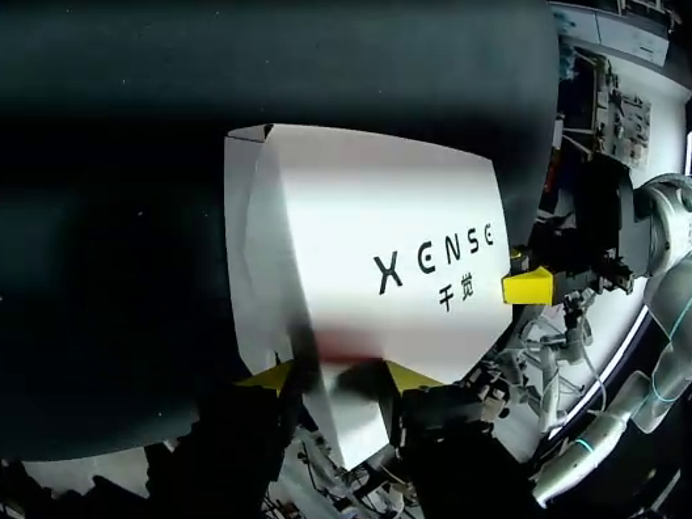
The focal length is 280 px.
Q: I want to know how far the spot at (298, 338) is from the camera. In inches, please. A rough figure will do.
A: 4 in
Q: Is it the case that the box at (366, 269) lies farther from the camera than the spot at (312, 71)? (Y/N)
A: N
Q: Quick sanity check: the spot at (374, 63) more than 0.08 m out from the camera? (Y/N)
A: Y
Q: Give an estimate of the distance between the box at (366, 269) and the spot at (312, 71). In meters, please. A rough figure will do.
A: 0.11 m
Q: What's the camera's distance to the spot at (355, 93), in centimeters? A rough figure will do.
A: 15 cm
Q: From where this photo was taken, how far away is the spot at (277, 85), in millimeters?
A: 117 mm
